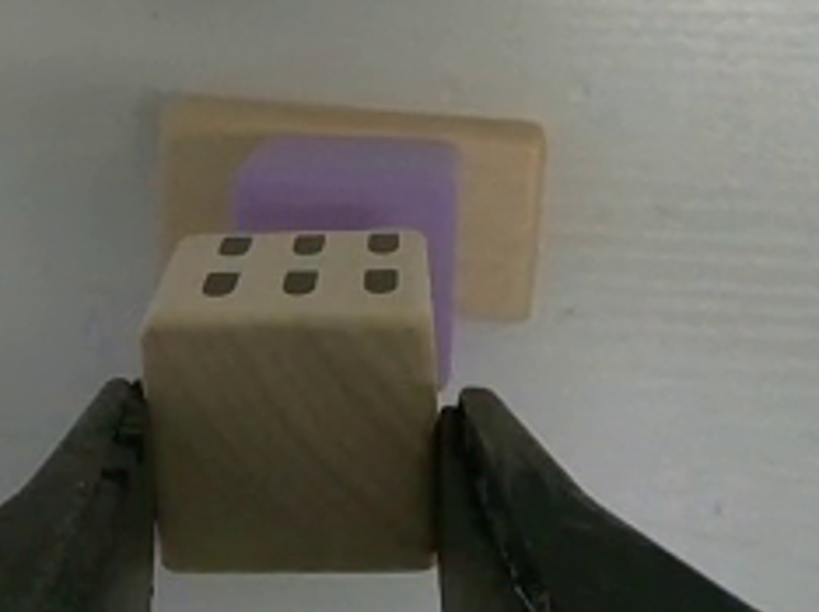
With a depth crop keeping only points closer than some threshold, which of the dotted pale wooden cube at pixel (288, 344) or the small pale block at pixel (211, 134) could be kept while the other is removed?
the dotted pale wooden cube
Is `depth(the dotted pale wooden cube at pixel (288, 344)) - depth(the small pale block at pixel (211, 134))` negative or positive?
negative
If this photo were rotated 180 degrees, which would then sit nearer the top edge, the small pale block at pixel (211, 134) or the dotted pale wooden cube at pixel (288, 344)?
the dotted pale wooden cube
